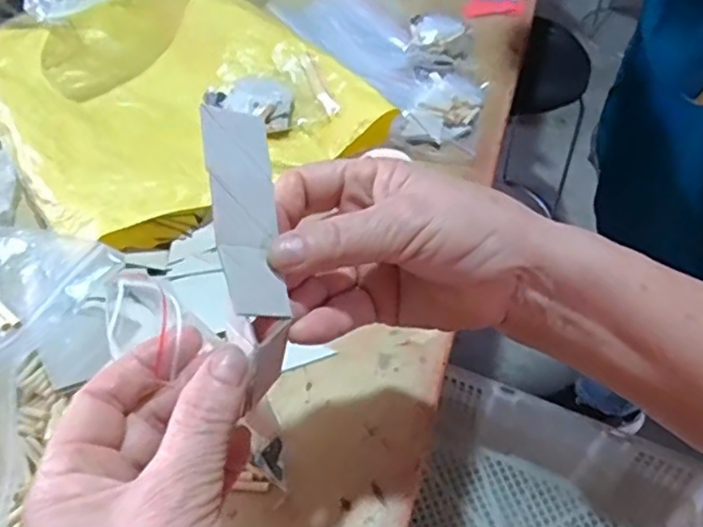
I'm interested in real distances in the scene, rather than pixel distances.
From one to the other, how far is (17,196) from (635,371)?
1.546 feet

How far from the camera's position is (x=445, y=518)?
3.312ft

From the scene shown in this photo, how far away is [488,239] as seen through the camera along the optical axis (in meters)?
0.258

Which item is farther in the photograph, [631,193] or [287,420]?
[631,193]

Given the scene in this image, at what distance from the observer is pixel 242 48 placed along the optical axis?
60.3 centimetres

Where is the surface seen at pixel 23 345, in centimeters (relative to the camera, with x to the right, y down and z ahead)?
(-17.4, 4.4, 34.0)

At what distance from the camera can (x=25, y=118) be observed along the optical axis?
54.6 cm

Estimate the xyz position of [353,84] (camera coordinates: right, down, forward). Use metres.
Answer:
(0.002, -0.155, 0.560)

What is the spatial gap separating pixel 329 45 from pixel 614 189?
1.246 feet

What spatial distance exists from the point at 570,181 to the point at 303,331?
1.515m

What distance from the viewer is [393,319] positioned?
0.976ft

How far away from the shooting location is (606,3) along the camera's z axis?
2107 millimetres

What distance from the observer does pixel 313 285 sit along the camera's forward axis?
0.920ft

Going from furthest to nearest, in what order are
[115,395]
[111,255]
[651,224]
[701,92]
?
[651,224] > [701,92] > [111,255] > [115,395]

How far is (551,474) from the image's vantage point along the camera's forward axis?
1.041 metres

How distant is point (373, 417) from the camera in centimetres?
38.7

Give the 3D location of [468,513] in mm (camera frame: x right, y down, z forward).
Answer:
(189, 406, 1016)

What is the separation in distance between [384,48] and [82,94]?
0.296 m

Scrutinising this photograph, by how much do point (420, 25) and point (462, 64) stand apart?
0.070 m

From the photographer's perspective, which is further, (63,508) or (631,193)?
(631,193)

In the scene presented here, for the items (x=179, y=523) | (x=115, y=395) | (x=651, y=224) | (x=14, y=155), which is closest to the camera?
(x=179, y=523)

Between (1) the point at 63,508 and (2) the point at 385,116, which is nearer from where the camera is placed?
(1) the point at 63,508

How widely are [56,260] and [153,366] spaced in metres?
0.175
